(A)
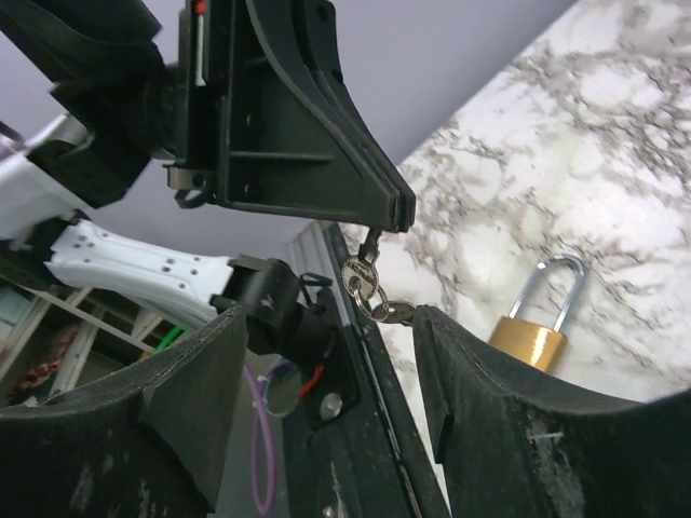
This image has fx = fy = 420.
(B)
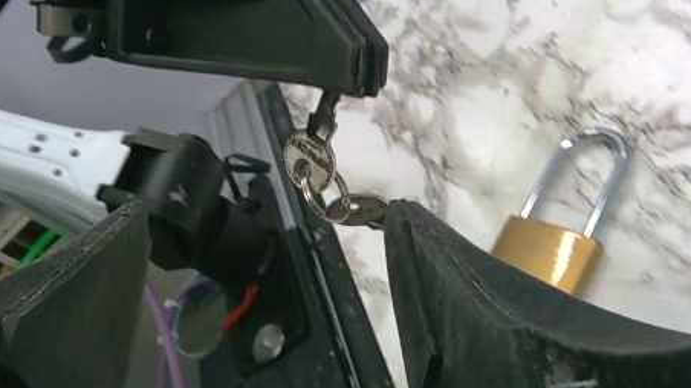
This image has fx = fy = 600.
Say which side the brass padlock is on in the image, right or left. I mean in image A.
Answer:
right
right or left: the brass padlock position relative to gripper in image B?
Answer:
right
